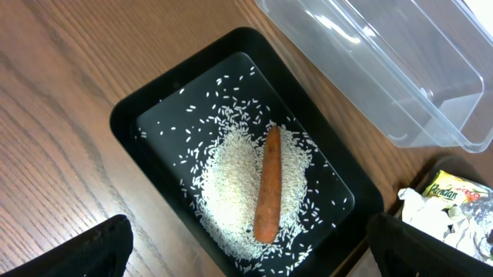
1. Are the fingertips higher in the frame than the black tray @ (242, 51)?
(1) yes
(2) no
2
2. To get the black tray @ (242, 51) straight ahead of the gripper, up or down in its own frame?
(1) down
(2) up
2
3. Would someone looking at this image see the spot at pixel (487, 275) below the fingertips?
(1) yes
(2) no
1
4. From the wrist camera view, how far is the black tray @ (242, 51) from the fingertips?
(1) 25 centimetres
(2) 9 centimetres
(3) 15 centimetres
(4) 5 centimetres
1
